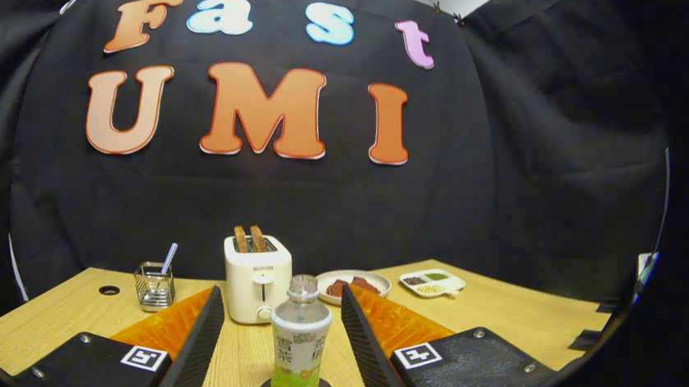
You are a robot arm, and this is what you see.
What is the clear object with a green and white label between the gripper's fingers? It is a plastic drink bottle.
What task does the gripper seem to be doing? It seems to be picking up or placing a bottle on the table.
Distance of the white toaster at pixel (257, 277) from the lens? 39.2 cm
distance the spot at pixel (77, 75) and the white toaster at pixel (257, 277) 84.2 cm
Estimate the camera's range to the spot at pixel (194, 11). 56.3 cm
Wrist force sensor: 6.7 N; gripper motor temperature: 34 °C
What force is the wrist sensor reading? 6.7 N
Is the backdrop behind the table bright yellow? No, the backdrop is black.
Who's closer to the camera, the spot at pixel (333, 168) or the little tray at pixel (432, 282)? the little tray at pixel (432, 282)
